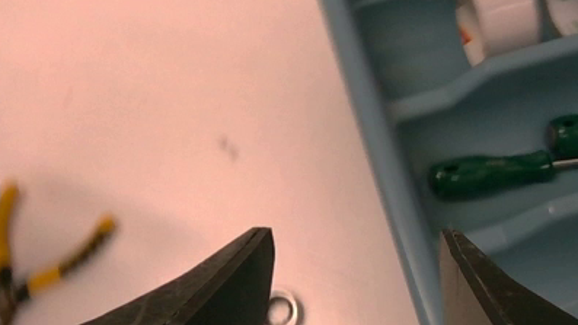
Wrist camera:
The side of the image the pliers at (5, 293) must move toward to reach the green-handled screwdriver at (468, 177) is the right.
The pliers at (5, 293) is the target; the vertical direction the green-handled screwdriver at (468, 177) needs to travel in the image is down.
